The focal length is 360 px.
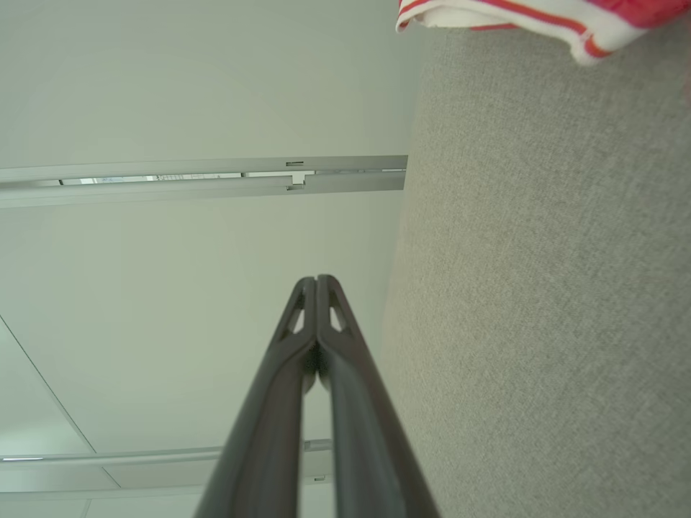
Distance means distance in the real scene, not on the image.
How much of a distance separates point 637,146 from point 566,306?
7.4cm

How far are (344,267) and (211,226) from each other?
30.2 cm

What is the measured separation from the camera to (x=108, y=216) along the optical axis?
0.648m

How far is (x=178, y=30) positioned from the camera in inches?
20.52

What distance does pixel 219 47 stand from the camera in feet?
1.786

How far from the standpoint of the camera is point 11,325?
0.747 meters

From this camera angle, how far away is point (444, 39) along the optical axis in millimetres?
290

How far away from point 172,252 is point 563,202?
0.704 m

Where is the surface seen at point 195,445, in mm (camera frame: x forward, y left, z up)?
(1075, 472, -593)

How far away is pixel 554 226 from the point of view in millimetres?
181

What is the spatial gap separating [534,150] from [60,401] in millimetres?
1226

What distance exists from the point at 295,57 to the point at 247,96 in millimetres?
101

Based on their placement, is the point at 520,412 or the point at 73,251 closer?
the point at 520,412

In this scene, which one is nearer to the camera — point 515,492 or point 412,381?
point 515,492

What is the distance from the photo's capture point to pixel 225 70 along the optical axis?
564 millimetres

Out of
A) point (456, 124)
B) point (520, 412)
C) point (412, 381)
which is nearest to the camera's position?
point (520, 412)

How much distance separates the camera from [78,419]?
37.36 inches

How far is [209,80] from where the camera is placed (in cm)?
56.8

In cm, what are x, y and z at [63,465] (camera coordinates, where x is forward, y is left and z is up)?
(107.9, 95.0, -70.2)

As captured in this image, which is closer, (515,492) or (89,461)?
(515,492)

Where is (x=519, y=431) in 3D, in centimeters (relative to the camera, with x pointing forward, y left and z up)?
(21.2, -9.9, -9.8)

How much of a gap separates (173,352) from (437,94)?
832mm

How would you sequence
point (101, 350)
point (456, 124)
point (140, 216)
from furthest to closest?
point (101, 350)
point (140, 216)
point (456, 124)
